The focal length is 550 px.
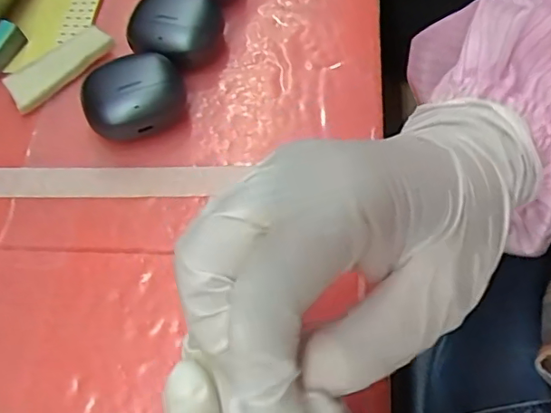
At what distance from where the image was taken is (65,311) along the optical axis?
269 mm

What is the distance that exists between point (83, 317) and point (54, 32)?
0.659 ft

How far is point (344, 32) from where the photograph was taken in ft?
1.164

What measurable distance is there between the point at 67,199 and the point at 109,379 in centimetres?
10.3

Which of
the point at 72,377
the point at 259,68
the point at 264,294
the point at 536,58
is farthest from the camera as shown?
the point at 259,68

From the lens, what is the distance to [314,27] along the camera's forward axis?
1.159ft

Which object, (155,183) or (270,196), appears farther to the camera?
(155,183)

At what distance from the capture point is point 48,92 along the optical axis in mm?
328

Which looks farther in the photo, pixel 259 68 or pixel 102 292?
pixel 259 68

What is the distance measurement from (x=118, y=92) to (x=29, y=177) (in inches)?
2.81

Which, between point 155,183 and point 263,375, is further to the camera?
point 155,183

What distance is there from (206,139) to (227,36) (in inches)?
3.22

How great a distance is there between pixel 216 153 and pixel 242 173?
20 mm

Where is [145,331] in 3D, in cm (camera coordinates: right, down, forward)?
(-6.3, 6.0, 26.2)

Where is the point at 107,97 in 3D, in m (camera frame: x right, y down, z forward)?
(-0.092, -0.060, 0.298)

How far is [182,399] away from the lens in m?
0.155

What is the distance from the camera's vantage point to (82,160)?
31.1cm

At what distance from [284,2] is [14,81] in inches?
7.02

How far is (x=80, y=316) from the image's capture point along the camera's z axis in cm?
26.8

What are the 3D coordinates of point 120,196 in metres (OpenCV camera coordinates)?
(-0.085, -0.005, 0.299)

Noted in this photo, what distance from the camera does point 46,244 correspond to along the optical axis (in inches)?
11.39

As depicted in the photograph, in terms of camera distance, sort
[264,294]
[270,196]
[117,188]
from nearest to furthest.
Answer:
[264,294] → [270,196] → [117,188]

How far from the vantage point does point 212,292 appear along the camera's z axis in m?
0.148
